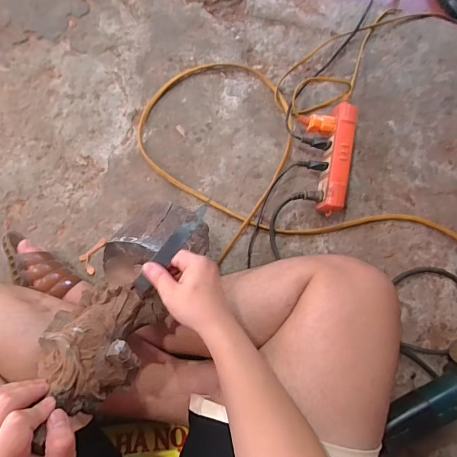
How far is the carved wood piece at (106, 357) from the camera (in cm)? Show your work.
Edge pixels: (48, 392), (162, 304)
Physical size across the view: about 16.5 cm
Size in pixels = sqrt((162 - 48)^2 + (392 - 304)^2) = 144 px
Focal length: about 350 px
Distance from the camera = focal length * physical size / size in pixels = 350 * 16.5 / 144 = 40.1 cm
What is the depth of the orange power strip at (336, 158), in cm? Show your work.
Edge pixels: (345, 101), (328, 214)
Physical size across the view: about 20.8 cm
Size in pixels = sqrt((345 - 328)^2 + (214 - 101)^2) = 114 px
Distance from the camera = focal length * physical size / size in pixels = 350 * 20.8 / 114 = 63.9 cm
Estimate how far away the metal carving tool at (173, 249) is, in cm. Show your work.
Edge pixels: (206, 204), (136, 291)
Physical size across the view: about 13.6 cm
Size in pixels = sqrt((206 - 136)^2 + (291 - 204)^2) = 112 px
Distance from the camera = focal length * physical size / size in pixels = 350 * 13.6 / 112 = 42.5 cm
